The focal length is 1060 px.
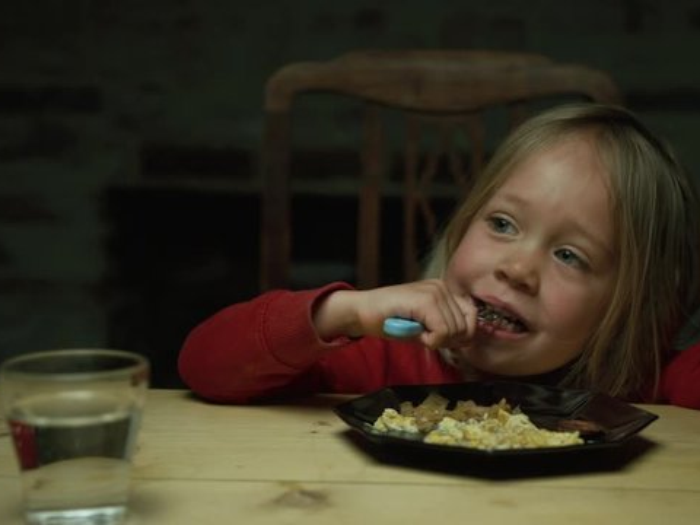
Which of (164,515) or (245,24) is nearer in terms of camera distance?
(164,515)

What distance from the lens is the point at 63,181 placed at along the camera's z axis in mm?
2511

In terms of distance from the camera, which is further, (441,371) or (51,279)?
(51,279)

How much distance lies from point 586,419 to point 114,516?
0.47 metres

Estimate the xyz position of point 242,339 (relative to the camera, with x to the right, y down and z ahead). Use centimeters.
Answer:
(-12, 8, 118)

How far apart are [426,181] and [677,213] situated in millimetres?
378

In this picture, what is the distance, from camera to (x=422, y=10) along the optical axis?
7.63 feet

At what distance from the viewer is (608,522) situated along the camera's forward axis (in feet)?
2.40

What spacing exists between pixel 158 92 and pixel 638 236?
142 cm

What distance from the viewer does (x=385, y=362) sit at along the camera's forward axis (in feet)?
4.51

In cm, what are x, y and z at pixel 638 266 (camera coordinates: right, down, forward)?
(36, 0, 130)

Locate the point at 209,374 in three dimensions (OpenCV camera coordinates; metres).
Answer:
(-0.15, 0.12, 1.12)

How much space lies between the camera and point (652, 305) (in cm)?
134

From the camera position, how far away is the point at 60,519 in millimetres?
699

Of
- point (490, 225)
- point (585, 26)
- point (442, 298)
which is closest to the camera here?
point (442, 298)

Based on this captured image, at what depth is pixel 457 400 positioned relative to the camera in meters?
1.04

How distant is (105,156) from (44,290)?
37cm

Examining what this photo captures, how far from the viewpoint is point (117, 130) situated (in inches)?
96.9

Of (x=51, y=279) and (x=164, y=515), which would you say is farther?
(x=51, y=279)

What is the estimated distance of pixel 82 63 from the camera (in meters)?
2.45

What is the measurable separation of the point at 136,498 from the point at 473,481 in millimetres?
254

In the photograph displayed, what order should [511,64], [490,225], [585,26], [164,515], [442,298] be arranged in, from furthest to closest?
[585,26], [511,64], [490,225], [442,298], [164,515]

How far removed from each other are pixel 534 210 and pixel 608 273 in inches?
4.9
